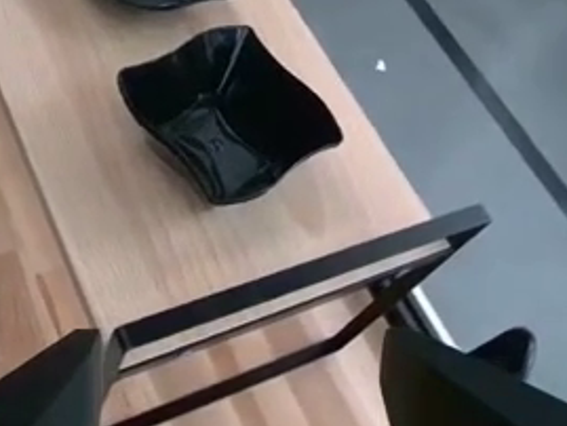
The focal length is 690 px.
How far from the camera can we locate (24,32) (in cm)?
36.1

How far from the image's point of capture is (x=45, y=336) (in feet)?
1.410

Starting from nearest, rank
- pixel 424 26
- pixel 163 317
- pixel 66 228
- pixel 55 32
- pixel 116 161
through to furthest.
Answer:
pixel 163 317, pixel 66 228, pixel 116 161, pixel 55 32, pixel 424 26

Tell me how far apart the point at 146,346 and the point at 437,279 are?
1.465m

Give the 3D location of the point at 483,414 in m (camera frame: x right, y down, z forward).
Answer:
(0.022, 0.023, 0.079)

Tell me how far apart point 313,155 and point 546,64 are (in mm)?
2124

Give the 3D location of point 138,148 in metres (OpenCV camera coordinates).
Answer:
(-0.076, -0.033, 0.347)

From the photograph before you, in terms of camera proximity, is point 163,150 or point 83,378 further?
point 163,150

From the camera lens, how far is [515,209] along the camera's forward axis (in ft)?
6.193

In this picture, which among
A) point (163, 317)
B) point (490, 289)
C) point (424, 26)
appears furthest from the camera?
point (424, 26)

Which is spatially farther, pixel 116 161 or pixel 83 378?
pixel 116 161

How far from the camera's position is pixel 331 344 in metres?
0.495

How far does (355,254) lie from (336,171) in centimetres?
7.0

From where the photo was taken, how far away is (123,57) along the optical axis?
0.374 m

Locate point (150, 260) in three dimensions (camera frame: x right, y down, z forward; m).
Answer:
(-0.063, 0.022, 0.317)

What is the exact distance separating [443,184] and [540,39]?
31.00 inches

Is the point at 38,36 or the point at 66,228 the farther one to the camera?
the point at 38,36

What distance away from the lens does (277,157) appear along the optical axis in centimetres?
35.4

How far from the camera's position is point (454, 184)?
186.4cm

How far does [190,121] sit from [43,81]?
81 millimetres

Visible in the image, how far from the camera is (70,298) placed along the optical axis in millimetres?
450

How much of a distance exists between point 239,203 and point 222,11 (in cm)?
14.9

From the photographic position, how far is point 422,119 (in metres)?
1.955
